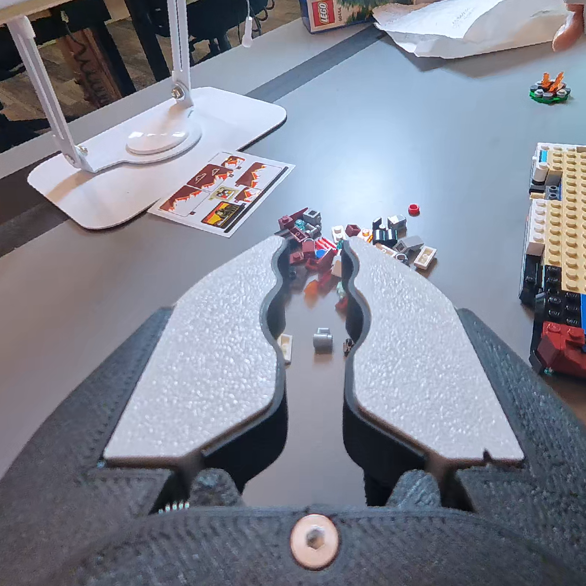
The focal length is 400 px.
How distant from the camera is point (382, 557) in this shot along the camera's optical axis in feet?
0.163

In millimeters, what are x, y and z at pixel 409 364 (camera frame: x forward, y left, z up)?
(80, -24, -14)

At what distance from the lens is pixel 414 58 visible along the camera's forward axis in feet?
1.457

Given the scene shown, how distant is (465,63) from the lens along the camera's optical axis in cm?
41.4

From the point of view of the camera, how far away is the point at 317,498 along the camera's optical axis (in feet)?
0.558

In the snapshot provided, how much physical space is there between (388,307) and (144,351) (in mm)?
55

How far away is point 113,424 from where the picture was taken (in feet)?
0.233

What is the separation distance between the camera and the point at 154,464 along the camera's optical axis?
2.59 inches

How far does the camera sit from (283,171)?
1.098 ft

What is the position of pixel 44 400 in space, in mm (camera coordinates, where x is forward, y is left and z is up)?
(228, 133, -57)

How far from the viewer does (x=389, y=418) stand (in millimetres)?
70

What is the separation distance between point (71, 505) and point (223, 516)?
0.92 inches

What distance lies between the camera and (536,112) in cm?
32.7

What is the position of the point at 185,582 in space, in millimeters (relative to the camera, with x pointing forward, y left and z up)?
(49, 12, -33)
